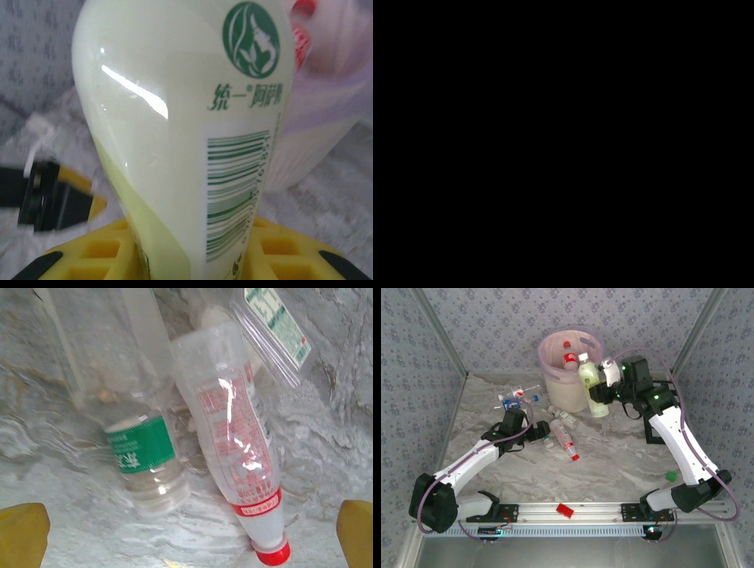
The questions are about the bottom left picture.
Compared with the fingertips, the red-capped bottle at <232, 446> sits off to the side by 3 centimetres right.
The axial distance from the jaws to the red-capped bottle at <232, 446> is 10 centimetres.
